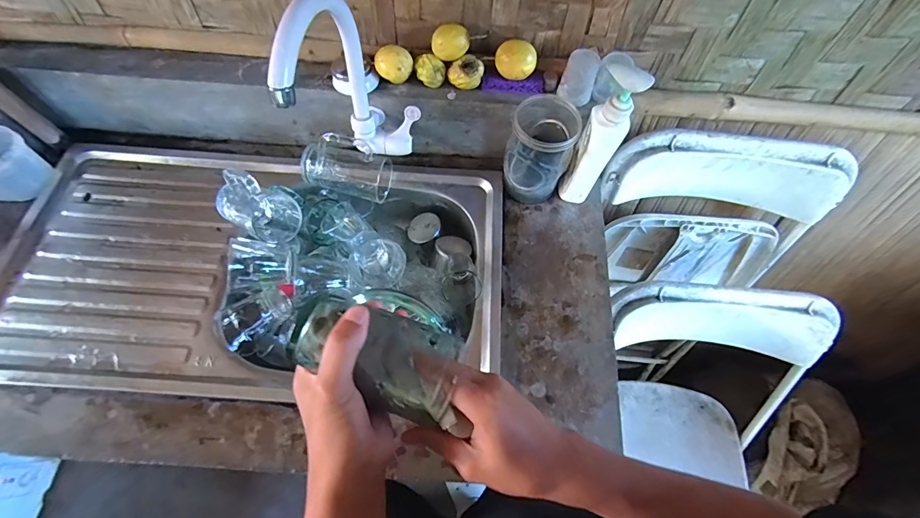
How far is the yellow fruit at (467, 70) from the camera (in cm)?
63.3
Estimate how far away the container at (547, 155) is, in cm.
64.8
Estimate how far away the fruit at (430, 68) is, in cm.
63.3
